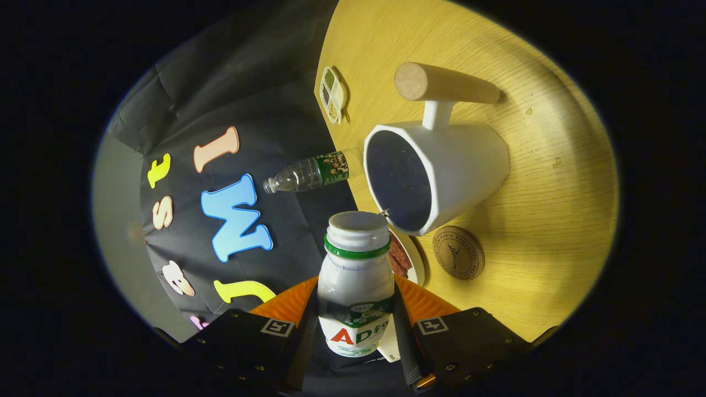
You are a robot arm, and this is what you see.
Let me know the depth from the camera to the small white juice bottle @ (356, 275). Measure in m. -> 0.100 m.
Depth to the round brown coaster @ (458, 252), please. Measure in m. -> 0.212 m.
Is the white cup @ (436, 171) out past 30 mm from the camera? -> Yes.
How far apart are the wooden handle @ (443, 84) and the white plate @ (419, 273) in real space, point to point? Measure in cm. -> 32.6 cm.
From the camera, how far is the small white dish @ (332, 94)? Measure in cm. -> 43.3 cm.
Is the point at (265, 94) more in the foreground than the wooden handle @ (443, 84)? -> No.
